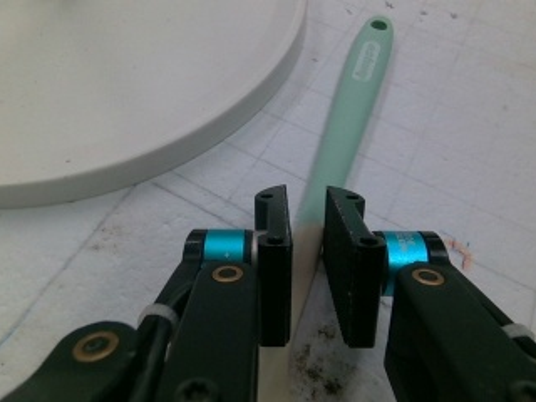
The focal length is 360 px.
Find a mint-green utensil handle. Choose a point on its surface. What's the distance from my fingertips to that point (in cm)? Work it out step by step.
Where the fingertips would meet: at (302, 225), depth ≈ 11.4 cm
Mint-green utensil handle: at (371, 49), depth ≈ 15.1 cm
Forward = object depth − fingertip depth = 15.1 − 11.4 = 3.7 cm
Right of the fingertips ≈ 3.2 cm
Down from the fingertips ≈ -7.1 cm
Distance = √(forward² + right² + down²) = √(3.7² + 3.2² + (-7.1)²) = 8.6 cm
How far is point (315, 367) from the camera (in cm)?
9.5
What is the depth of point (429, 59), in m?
0.154
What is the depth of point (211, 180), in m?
0.123
